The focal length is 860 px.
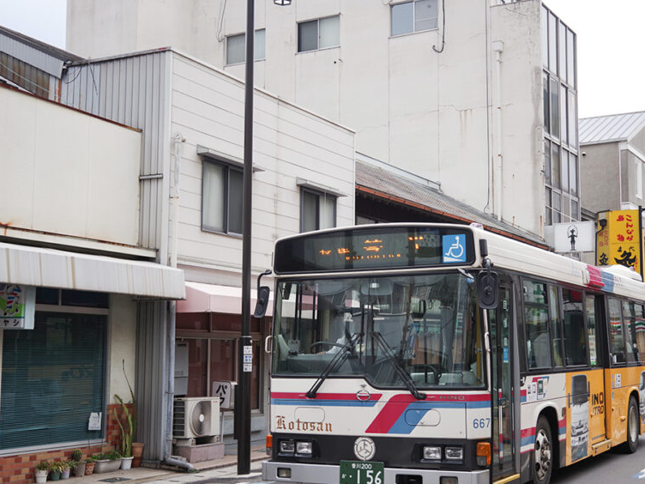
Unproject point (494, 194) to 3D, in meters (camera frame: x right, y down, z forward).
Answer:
(6.82, -1.89, 33.99)

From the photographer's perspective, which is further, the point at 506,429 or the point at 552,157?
the point at 552,157

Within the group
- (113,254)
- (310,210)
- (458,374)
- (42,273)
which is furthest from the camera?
(310,210)

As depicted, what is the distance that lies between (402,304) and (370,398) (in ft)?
3.40

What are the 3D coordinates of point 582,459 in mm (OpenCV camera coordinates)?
(3798, 3174, 12399)

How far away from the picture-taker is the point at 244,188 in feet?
44.7

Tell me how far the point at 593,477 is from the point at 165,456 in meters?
6.65

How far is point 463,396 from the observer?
8.57 meters

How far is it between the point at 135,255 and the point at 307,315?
5.66 m

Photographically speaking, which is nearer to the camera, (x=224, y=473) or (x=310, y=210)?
(x=224, y=473)

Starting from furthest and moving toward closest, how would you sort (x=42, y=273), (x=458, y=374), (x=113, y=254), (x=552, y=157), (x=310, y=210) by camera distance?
(x=552, y=157) → (x=310, y=210) → (x=113, y=254) → (x=42, y=273) → (x=458, y=374)

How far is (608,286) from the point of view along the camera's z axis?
44.5 feet

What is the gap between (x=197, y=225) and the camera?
50.6 feet

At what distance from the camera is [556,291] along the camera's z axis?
11.2 metres

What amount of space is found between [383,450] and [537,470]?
7.61 ft

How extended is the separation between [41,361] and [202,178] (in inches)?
174

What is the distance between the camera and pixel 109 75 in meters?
15.6

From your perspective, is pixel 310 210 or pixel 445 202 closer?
pixel 310 210

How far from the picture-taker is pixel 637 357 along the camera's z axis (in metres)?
15.0

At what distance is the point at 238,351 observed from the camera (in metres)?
16.5

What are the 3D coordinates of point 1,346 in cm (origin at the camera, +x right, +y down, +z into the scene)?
(-446, 145, 1222)

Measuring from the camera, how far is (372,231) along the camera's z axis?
9596 millimetres

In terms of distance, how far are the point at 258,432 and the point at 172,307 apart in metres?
3.94
